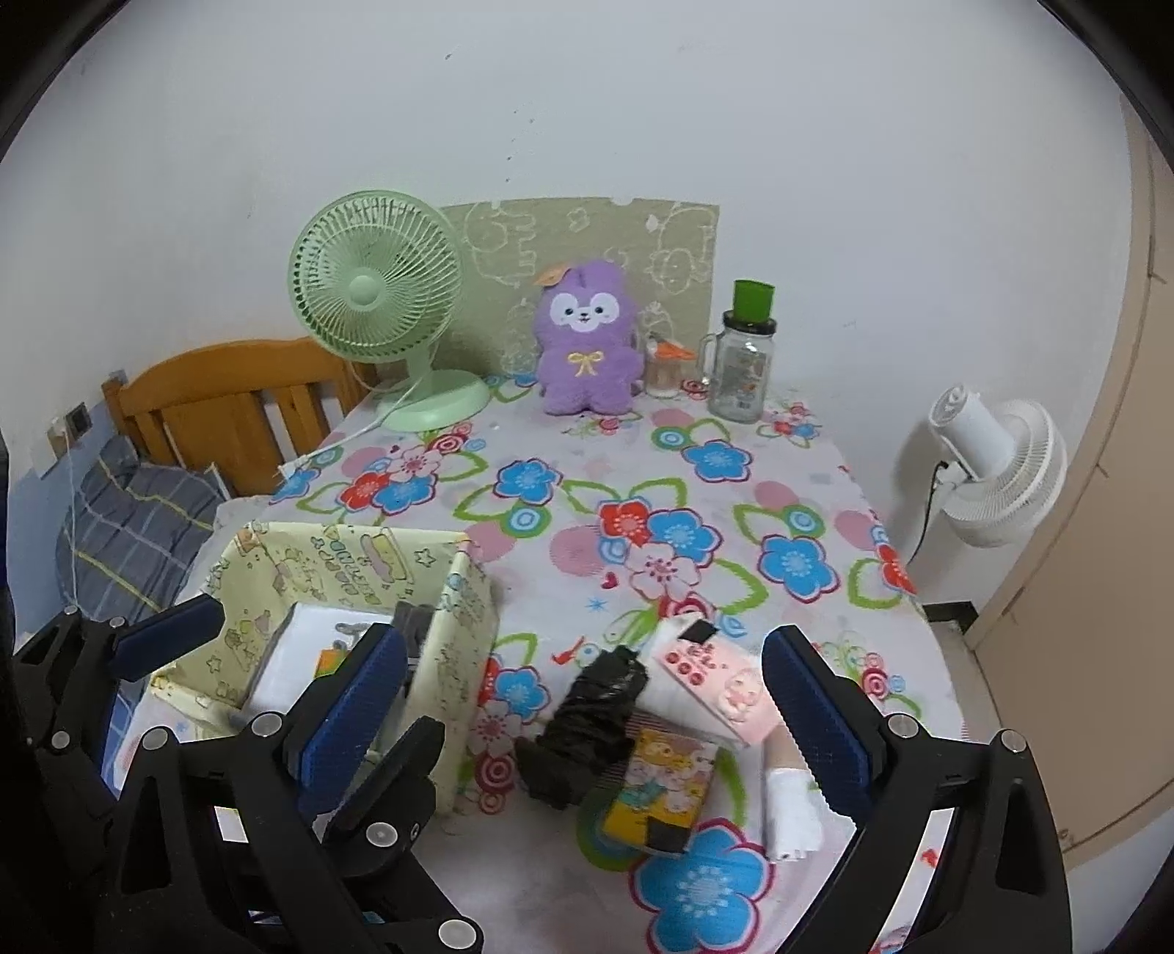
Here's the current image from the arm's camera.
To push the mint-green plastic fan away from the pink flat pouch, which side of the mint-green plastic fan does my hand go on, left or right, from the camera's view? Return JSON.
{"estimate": "right"}

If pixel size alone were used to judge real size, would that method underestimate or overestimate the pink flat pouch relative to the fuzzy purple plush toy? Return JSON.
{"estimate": "overestimate"}

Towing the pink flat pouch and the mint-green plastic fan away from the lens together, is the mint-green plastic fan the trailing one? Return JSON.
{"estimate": "no"}

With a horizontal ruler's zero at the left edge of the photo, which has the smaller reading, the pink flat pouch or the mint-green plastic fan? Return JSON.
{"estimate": "the mint-green plastic fan"}

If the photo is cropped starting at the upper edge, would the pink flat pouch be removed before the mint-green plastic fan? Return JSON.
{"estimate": "no"}

